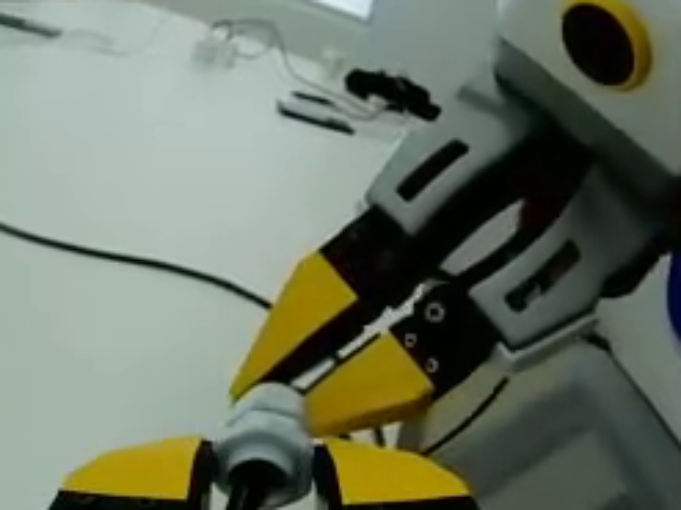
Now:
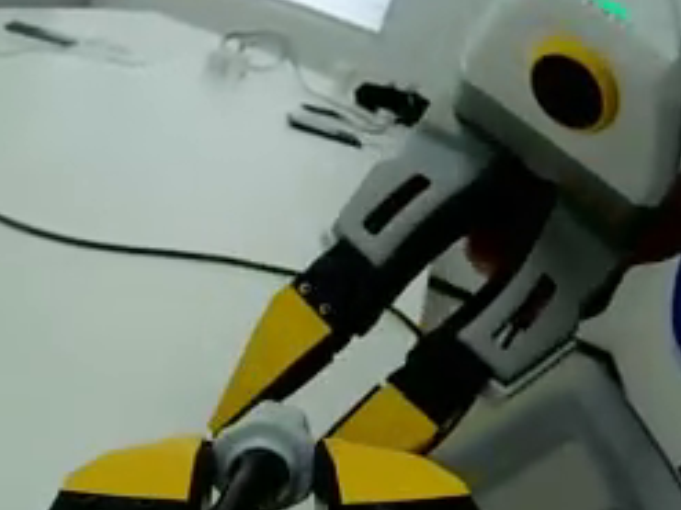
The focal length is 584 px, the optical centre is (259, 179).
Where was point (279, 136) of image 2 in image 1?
[269, 124]
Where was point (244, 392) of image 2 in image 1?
moved
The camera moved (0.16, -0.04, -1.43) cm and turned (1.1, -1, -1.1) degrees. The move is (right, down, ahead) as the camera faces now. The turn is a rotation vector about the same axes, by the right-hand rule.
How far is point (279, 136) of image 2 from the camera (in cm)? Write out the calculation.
In image 1: (269, 124)
Lens distortion: small
With the camera's turn undone = (269, 124) rotated by (-1.1, 1, 1.1) degrees = (280, 136)
Parallax in x = 280 - 279 = 1 px, too small to triangulate
Depth ~ 112.2 cm
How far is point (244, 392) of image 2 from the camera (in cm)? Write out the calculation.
In image 1: it moved, so can't triangulate
Depth ~ 16.4 cm
